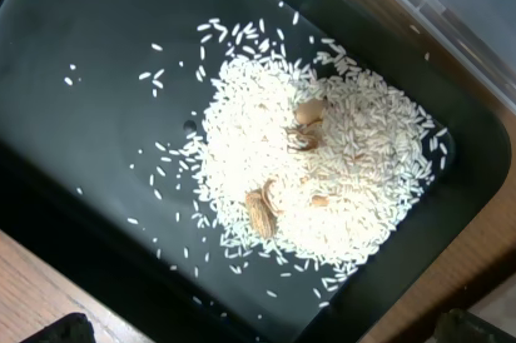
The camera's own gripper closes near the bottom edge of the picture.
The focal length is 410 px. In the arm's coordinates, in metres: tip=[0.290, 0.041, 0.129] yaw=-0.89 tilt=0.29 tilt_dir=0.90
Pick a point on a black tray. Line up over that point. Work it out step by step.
Black tray: pixel (15, 137)
Going straight down, the gripper lands at: (276, 209)
Gap right in the image: about -0.155 m
Gap up in the image: about 0.038 m
Image right, in the arm's axes = (cos(yaw), sin(yaw)) = (cos(-0.89), sin(-0.89)) = (0.629, -0.777)
Image up, in the arm's axes = (-sin(yaw), cos(yaw)) = (0.777, 0.629)
Move = gap right * image right + gap up * image up = -0.155 * (0.629, -0.777) + 0.038 * (0.777, 0.629) = (-0.068, 0.144) m
New position = tip + move = (0.290, 0.041) + (-0.068, 0.144) = (0.222, 0.185) m
Length of the move = sqrt((-0.068)^2 + 0.144^2) = 0.159 m
Lined up to begin with (within 0.02 m)? 0.159 >= 0.02, so no
